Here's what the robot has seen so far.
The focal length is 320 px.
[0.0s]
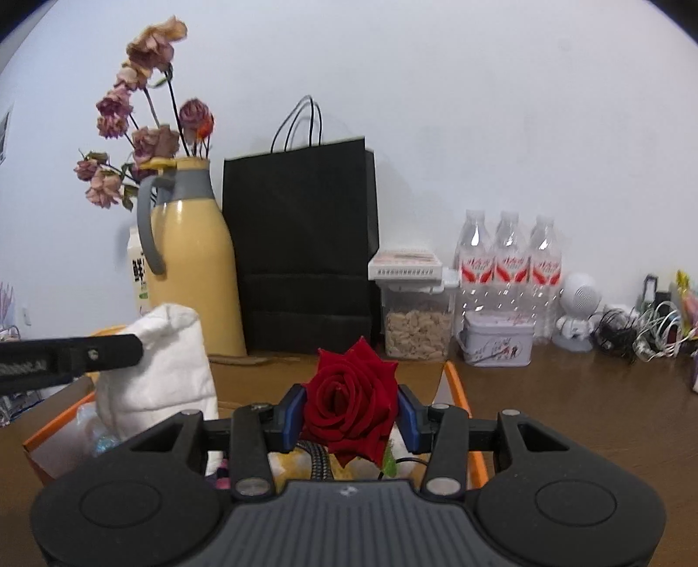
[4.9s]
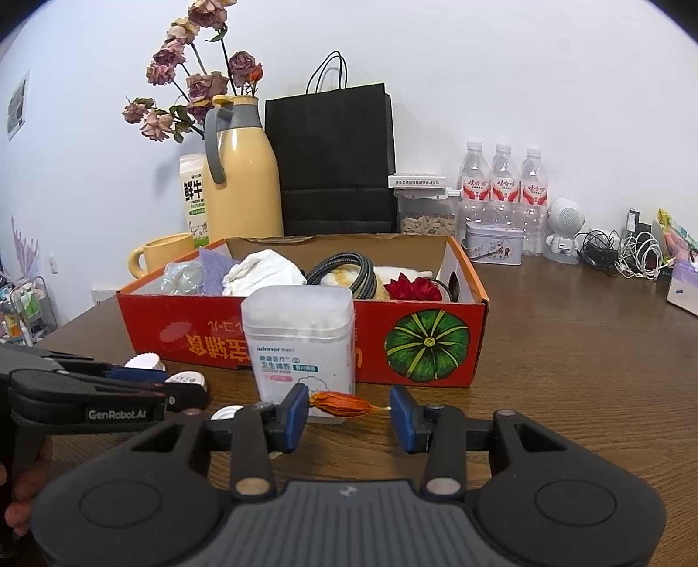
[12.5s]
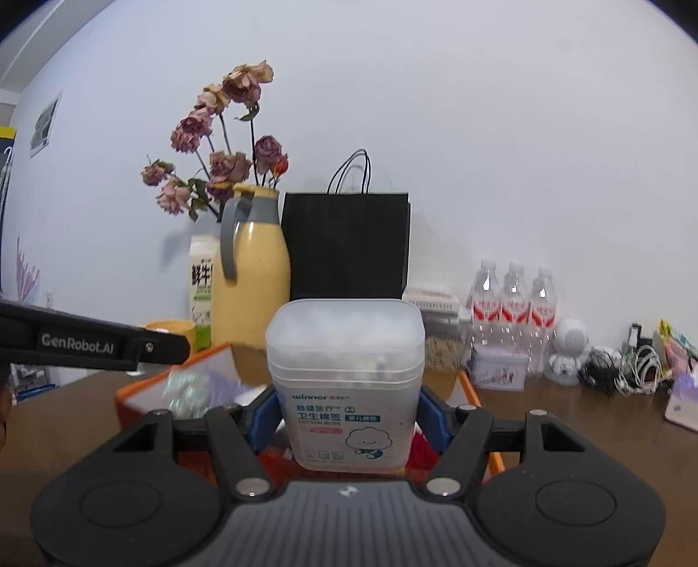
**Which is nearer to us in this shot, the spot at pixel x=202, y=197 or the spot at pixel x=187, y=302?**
spot at pixel x=202, y=197

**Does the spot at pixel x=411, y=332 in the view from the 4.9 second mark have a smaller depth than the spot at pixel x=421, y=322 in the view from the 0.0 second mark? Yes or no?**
Yes.

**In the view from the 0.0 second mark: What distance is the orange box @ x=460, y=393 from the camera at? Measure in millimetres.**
237

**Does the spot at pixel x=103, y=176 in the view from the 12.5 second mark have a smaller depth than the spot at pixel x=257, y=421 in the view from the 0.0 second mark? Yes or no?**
No.

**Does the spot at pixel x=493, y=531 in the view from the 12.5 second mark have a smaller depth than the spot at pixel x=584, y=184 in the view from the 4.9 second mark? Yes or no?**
Yes.

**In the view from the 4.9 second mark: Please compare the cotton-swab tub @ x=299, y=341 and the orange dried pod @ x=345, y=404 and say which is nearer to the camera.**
orange dried pod

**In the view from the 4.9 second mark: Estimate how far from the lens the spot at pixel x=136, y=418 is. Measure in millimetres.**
128

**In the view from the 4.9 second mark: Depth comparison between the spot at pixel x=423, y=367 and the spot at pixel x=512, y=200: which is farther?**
spot at pixel x=512, y=200

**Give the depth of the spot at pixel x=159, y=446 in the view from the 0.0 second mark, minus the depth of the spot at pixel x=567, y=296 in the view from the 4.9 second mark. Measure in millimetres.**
-316

